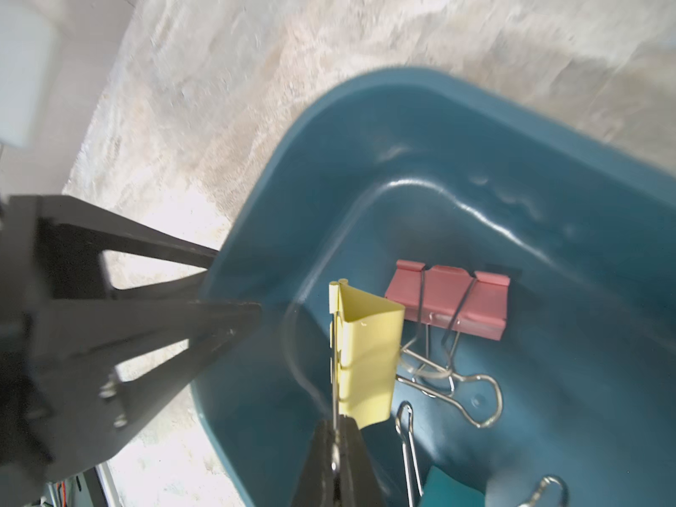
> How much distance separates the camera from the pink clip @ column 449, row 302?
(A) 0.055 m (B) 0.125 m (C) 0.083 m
B
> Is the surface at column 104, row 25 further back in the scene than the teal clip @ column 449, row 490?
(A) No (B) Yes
B
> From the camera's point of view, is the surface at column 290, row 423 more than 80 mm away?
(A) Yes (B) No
A
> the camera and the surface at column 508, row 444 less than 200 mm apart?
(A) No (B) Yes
B
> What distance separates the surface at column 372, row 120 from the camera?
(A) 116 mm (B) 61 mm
A
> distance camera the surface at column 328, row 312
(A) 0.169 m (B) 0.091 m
A
